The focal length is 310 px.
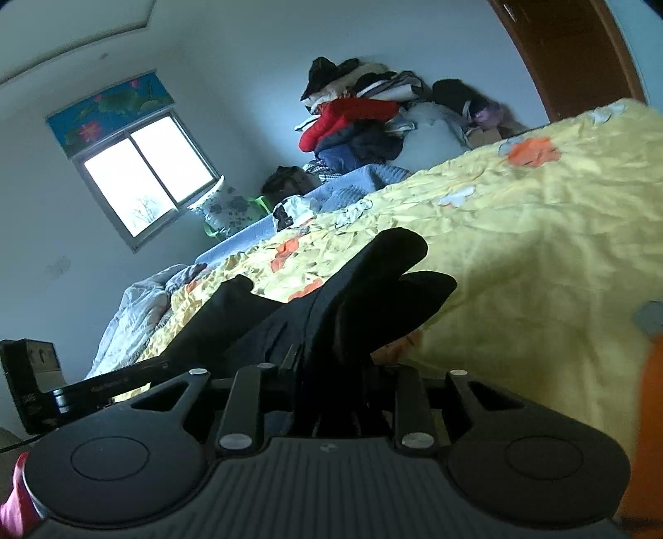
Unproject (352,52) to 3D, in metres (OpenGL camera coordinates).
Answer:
(0.199, 1.751, -1.964)

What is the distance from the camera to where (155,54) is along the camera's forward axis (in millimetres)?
2290

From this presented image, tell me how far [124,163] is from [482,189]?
2767mm

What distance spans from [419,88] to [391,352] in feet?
6.846

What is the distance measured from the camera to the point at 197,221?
2.506 meters

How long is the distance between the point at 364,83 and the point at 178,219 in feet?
5.979

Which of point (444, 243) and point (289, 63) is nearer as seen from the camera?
point (444, 243)

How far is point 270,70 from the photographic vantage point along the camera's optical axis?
7.692 feet

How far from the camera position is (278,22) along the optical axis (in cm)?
197.6

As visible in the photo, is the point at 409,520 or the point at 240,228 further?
the point at 240,228

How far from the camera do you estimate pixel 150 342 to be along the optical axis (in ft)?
2.827

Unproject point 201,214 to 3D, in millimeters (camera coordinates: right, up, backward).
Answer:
(-1043, 524, -2415)

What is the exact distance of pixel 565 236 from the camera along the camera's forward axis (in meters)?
0.221

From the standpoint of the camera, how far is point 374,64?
6.301ft

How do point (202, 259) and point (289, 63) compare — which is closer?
point (202, 259)

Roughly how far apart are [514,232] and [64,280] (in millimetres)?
2504

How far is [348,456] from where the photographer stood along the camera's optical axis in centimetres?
5.2

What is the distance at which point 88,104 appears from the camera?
1.827 m

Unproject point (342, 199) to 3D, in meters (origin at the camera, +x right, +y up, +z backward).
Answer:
(0.050, 0.250, -0.988)

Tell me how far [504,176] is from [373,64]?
6.930ft

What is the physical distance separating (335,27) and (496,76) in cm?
127.8

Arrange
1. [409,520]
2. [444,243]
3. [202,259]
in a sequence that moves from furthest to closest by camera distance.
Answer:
1. [202,259]
2. [444,243]
3. [409,520]

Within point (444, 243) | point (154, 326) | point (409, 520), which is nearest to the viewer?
point (409, 520)
